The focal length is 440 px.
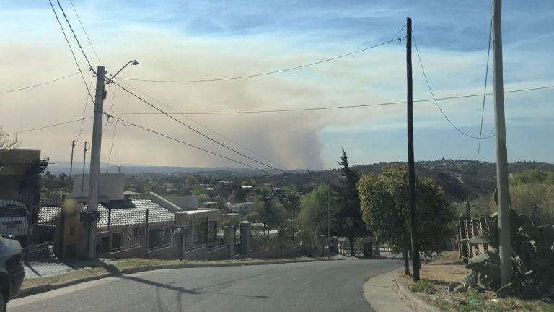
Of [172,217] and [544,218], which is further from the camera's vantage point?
[172,217]

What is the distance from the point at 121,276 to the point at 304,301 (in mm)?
6364

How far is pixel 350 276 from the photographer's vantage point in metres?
16.5

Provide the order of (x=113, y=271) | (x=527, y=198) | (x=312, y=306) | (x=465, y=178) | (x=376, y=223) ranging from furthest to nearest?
(x=465, y=178) → (x=527, y=198) → (x=376, y=223) → (x=113, y=271) → (x=312, y=306)

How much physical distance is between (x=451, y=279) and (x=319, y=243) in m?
33.6

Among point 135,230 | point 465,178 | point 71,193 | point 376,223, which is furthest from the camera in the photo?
point 465,178

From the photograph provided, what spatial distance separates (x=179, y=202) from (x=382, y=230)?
2846cm

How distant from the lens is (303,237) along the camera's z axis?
46656 mm

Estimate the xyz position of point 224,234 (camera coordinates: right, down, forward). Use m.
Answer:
(-3.43, 5.13, 28.80)

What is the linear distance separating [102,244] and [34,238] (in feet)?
10.1

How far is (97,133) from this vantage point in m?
16.3

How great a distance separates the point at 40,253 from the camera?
15406 mm

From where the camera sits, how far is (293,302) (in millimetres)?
9750

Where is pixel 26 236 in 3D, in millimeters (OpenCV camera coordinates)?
(-8824, 2831, 15461)

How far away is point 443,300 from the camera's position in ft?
31.2

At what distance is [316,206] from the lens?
191 ft

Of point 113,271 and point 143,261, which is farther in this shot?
point 143,261

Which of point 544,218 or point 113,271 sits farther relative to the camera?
point 544,218

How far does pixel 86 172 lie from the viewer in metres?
42.9

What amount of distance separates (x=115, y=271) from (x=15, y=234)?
14.2ft

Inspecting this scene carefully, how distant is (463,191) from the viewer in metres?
66.2

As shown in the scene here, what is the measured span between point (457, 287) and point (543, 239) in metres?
2.25

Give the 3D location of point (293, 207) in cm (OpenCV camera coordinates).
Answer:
(274, 834, 7100)
